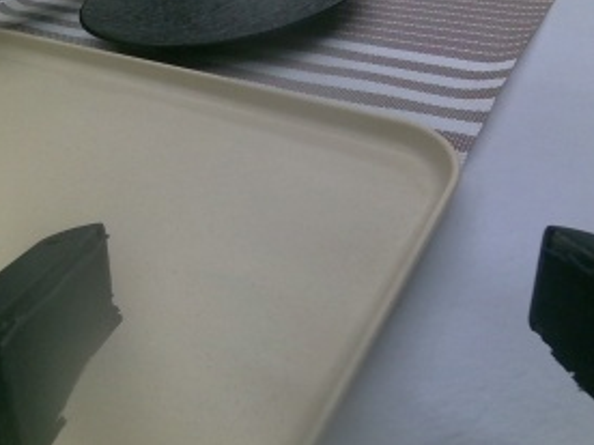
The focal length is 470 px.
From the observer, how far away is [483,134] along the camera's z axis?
8.62 inches

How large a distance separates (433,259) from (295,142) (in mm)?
84

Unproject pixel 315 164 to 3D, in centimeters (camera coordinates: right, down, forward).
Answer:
(0.8, -2.6, 20.7)

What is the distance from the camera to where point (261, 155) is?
0.215m

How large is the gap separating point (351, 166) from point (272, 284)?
0.221 ft

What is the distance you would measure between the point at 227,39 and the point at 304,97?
77 mm

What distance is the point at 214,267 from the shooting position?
0.174m

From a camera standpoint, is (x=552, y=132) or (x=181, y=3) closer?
(x=552, y=132)

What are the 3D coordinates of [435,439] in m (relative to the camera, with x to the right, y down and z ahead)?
(0.038, 0.059, 0.130)

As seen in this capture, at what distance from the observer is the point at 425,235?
0.160m

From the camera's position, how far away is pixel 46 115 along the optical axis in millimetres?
259

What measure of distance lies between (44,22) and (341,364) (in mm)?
386

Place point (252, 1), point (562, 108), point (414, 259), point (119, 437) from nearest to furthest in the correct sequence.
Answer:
point (119, 437) → point (414, 259) → point (562, 108) → point (252, 1)

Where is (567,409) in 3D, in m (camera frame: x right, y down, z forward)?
(0.074, 0.052, 0.133)

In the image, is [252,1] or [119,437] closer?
[119,437]

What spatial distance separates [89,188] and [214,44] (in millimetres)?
116

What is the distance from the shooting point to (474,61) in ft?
0.858

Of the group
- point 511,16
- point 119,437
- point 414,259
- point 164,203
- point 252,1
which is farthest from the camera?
point 252,1

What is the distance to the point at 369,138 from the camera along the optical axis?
0.693ft

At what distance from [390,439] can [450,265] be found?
6.7 centimetres

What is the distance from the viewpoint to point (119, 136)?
23.7 cm

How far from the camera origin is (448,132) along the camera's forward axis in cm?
21.5

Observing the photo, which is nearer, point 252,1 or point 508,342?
point 508,342
